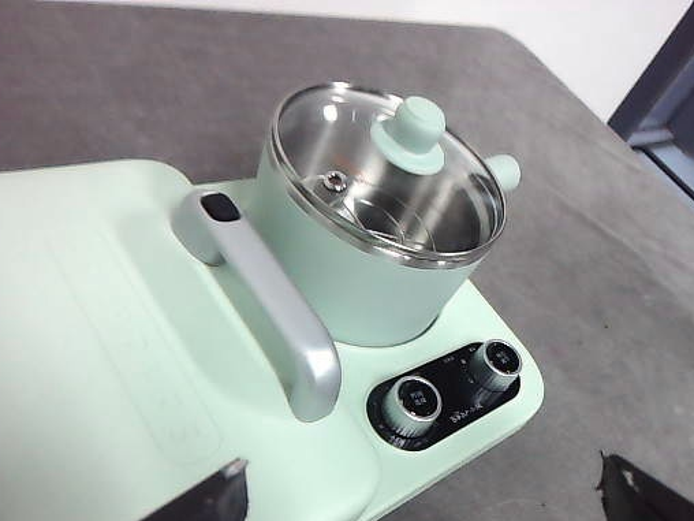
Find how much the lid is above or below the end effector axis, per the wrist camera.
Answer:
3.5 cm up.
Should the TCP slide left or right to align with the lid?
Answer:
Left.
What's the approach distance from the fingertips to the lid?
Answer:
27.8 cm.
